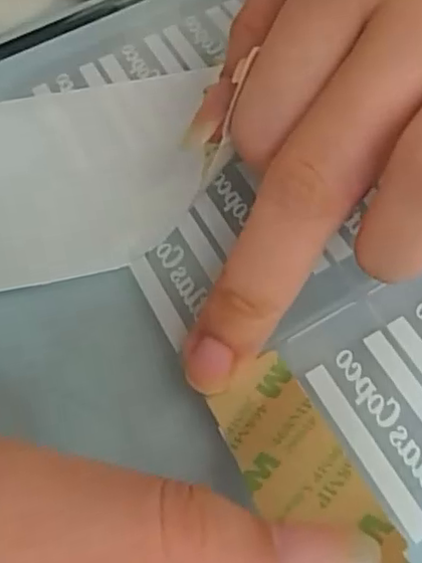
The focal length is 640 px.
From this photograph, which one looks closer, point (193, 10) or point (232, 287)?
point (232, 287)

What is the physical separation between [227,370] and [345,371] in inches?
1.03

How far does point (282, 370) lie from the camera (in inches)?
5.62

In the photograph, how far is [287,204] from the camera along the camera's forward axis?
0.120 metres

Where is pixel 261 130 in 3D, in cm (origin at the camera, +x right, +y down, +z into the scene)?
(1.1, -3.1, 13.4)

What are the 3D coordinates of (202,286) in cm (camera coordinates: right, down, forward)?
(-0.1, 0.1, 15.9)

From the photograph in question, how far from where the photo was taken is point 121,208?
17.4 centimetres

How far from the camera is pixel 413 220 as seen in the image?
0.335ft

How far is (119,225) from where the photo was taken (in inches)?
6.72

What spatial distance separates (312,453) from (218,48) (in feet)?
0.437

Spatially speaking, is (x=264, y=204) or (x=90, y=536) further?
(x=264, y=204)

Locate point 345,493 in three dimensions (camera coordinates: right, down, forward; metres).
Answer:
(0.024, 0.038, 0.112)

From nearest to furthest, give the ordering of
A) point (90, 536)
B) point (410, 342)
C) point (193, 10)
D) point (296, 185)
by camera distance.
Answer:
point (90, 536) → point (296, 185) → point (410, 342) → point (193, 10)

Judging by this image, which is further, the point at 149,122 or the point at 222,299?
the point at 149,122

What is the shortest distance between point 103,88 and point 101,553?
15.0 cm

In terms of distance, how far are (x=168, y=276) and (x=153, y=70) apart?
74 mm

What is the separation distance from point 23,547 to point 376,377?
81 millimetres

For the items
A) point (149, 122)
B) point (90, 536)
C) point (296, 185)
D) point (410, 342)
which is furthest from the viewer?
point (149, 122)

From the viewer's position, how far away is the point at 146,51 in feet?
0.672

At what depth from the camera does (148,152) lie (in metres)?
0.182

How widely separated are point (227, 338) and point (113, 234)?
0.160ft

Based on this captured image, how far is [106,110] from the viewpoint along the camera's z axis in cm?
19.6

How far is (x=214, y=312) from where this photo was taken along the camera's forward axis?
13.7 cm
